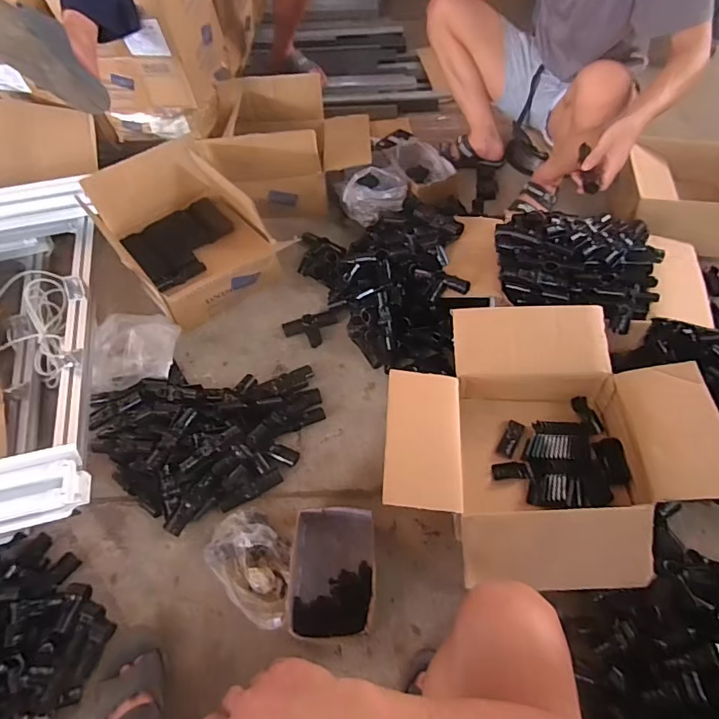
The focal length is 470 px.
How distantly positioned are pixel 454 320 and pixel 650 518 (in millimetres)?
468

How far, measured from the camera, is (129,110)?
50.02 inches

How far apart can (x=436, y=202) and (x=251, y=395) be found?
0.770 m

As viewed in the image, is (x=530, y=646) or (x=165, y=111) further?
(x=165, y=111)

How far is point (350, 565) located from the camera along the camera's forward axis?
0.865m

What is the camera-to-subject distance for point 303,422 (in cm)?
100.5

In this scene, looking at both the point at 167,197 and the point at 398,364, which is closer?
the point at 398,364

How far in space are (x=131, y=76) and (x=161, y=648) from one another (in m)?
1.286

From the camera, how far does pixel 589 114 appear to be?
1.035 metres

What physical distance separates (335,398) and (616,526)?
576mm

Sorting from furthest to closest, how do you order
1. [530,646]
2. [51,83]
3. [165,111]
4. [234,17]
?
[234,17], [165,111], [51,83], [530,646]

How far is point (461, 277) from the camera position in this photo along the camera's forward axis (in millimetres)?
1045

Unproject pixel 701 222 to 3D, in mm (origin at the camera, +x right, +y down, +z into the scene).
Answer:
(1001, -399, 1380)

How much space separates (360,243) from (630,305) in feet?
2.096

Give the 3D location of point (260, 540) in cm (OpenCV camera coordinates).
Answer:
(-18.4, 33.4, 87.2)

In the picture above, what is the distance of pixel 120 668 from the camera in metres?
0.779

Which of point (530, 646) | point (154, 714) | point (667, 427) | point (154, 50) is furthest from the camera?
point (154, 50)

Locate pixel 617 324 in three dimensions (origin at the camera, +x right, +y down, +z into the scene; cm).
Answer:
(53.5, -7.3, 97.8)

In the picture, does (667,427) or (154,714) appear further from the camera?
(667,427)

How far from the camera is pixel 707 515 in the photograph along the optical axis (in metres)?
0.911

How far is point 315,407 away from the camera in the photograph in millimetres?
1018

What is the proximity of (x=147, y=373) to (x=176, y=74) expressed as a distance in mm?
743

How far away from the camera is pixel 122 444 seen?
0.954m
